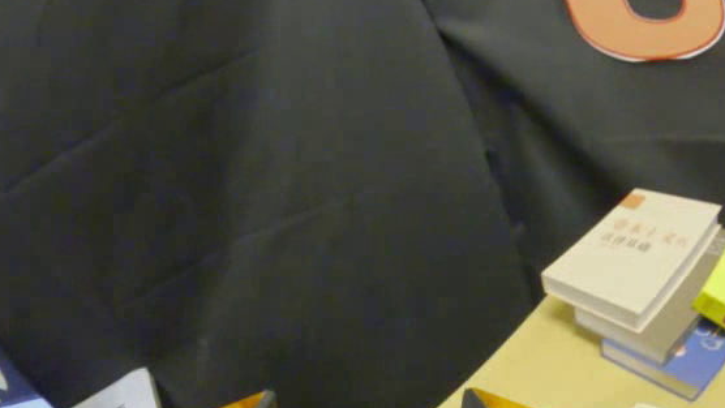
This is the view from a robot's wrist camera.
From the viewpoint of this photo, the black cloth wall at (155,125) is 65.9 cm away.
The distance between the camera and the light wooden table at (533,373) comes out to 52.6 cm.
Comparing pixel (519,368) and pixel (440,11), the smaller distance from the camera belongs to pixel (519,368).
